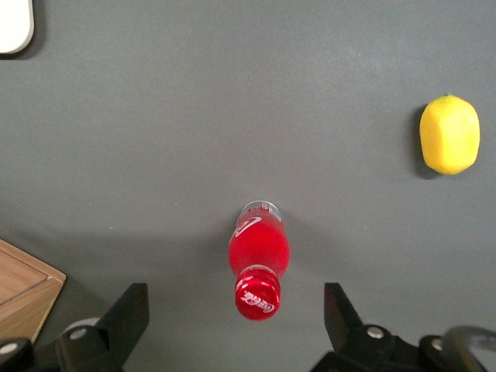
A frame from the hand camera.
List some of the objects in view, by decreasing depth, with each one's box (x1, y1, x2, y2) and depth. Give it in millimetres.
wooden box: [0, 239, 66, 342], 324 mm
yellow lemon: [420, 95, 480, 175], 296 mm
red soda bottle: [229, 201, 290, 320], 216 mm

